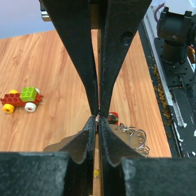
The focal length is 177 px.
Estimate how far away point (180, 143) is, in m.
0.356
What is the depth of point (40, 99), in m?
0.462
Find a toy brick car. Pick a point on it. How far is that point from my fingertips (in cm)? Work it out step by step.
Where the fingertips would meet: at (97, 120), depth ≈ 14.9 cm
Toy brick car: at (22, 99), depth ≈ 44.6 cm
Ahead = object depth - fingertip depth = 44.6 - 14.9 = 29.7 cm
Right of the fingertips ≈ -19.2 cm
Down from the fingertips ≈ -1.7 cm
Distance = √(ahead² + right² + down²) = √(29.7² + (-19.2)² + (-1.7)²) = 35.4 cm
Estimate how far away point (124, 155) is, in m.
0.074
